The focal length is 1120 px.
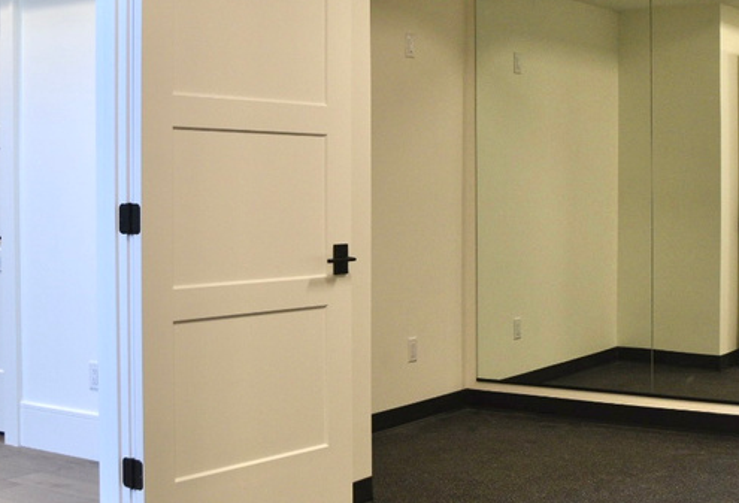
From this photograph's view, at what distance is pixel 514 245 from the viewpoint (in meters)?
5.87

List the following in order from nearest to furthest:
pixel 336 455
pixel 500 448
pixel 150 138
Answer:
pixel 150 138 < pixel 336 455 < pixel 500 448

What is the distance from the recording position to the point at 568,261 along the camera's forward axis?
5780 millimetres

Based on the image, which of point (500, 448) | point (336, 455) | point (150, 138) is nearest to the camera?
point (150, 138)

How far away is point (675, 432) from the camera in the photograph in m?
5.39

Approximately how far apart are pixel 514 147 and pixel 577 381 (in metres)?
1.25

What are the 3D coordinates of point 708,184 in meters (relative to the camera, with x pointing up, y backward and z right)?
(0.33, -5.44, 1.66)

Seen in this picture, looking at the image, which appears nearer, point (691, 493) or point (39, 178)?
point (691, 493)

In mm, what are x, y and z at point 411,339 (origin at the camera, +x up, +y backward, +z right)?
(-437, -5605, 210)

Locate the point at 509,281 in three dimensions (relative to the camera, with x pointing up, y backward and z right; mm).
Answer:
(-156, -5884, 738)

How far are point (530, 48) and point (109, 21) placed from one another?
2.92 meters

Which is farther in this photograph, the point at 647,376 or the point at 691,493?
the point at 647,376

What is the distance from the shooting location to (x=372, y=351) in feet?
17.5

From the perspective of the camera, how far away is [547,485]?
4.48m

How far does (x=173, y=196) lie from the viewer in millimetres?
3411

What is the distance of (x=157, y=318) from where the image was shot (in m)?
3.39

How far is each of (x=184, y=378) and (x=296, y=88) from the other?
40.7 inches

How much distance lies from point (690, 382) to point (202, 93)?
3089 millimetres

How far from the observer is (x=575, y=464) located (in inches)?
189

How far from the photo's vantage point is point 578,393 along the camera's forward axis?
18.7ft

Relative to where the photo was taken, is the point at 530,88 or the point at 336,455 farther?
the point at 530,88

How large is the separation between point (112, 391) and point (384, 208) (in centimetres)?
223

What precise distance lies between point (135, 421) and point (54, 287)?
188cm
